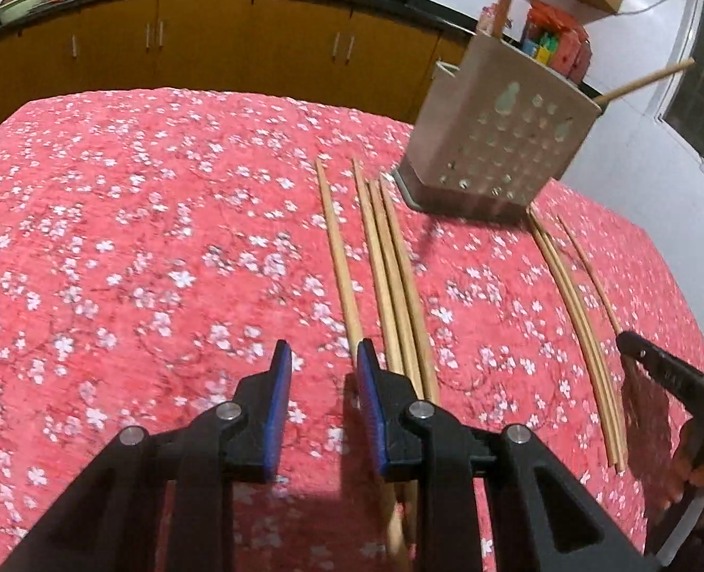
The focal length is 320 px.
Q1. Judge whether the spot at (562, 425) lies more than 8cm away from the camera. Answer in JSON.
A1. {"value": true}

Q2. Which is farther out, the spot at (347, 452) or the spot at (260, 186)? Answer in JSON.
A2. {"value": "spot at (260, 186)"}

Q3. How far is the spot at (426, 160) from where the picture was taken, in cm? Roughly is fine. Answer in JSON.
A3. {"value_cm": 22}

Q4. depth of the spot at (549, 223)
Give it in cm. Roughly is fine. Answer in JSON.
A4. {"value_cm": 32}

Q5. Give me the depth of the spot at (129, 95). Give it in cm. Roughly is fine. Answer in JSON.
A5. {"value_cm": 25}

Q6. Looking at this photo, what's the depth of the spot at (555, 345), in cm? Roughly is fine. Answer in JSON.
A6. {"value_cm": 20}

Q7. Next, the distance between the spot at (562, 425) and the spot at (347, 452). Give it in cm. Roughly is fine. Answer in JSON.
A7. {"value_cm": 14}

